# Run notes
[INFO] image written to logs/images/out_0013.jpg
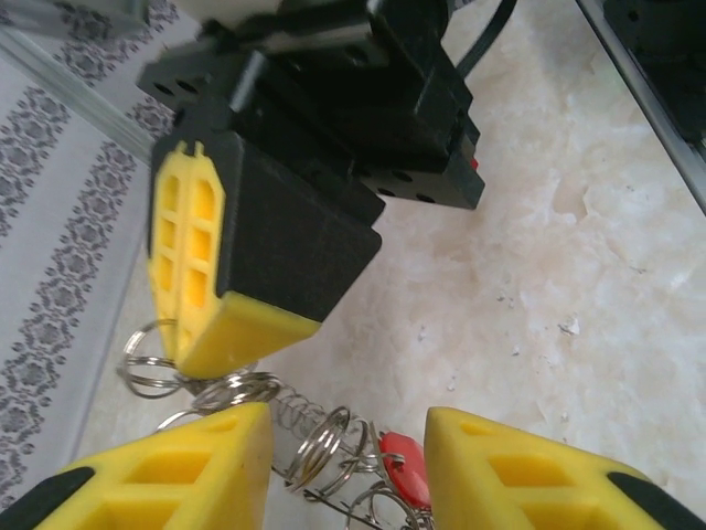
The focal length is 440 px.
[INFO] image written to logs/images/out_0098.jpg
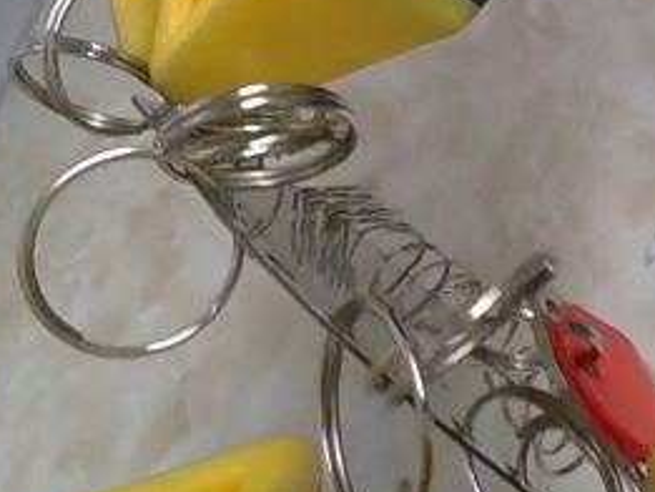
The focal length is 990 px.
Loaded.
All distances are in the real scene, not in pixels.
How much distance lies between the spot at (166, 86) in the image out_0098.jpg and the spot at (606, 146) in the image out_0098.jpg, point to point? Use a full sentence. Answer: The estimated distance from the spot at (606, 146) in the image out_0098.jpg to the spot at (166, 86) in the image out_0098.jpg is 12 inches.
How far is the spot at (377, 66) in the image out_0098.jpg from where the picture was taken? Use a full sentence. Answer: Measured from the camera, the spot at (377, 66) in the image out_0098.jpg is 20 inches away.
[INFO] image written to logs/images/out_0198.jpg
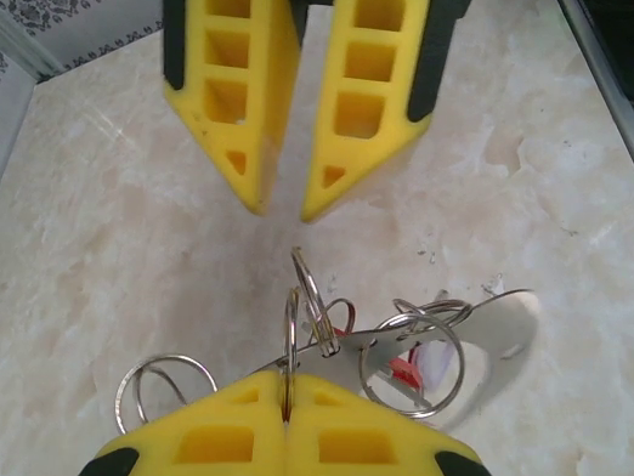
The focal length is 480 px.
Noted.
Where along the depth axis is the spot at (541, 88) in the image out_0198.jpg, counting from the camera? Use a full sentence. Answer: The depth at the spot at (541, 88) in the image out_0198.jpg is 15 inches.
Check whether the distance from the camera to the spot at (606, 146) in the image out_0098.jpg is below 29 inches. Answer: yes
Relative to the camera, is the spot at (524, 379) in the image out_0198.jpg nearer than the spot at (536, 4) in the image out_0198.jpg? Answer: yes
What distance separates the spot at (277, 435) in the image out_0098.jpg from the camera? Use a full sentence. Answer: The depth of the spot at (277, 435) in the image out_0098.jpg is 18 inches.
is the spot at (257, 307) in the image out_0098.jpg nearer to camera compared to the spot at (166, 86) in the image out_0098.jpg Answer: no
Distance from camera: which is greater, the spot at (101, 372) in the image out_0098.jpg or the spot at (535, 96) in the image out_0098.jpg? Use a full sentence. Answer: Out of the spot at (101, 372) in the image out_0098.jpg and the spot at (535, 96) in the image out_0098.jpg, the one further from the camera is the spot at (101, 372) in the image out_0098.jpg.
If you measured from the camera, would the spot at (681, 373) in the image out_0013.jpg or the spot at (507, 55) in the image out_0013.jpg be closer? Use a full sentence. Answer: Of the spot at (681, 373) in the image out_0013.jpg and the spot at (507, 55) in the image out_0013.jpg, nearest the camera position is the spot at (681, 373) in the image out_0013.jpg.
